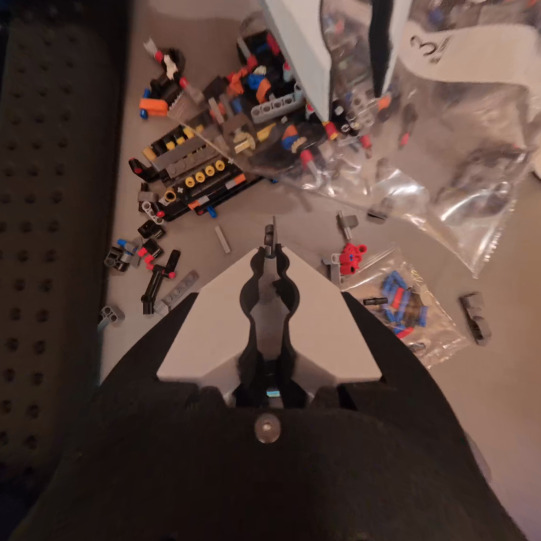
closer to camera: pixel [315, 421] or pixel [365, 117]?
pixel [315, 421]

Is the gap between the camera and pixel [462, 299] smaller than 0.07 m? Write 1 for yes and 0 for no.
0

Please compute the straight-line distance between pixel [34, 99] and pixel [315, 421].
0.289 m

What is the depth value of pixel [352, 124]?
0.158 m

